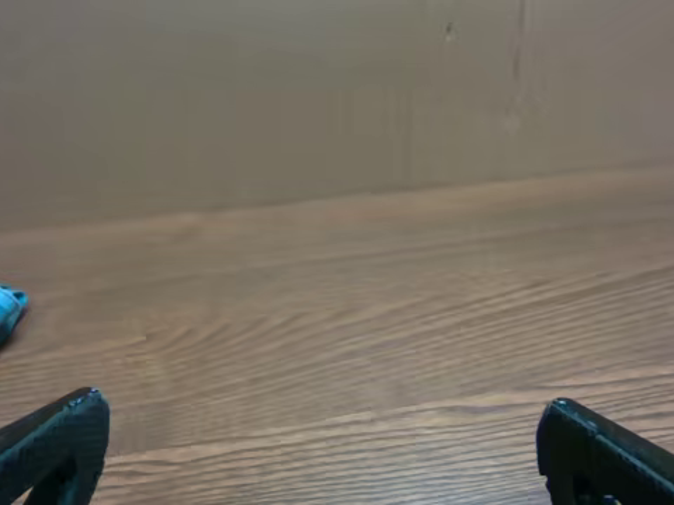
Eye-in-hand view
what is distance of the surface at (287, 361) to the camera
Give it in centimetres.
35.5
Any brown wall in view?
Yep.
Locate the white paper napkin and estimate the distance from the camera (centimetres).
Not visible.
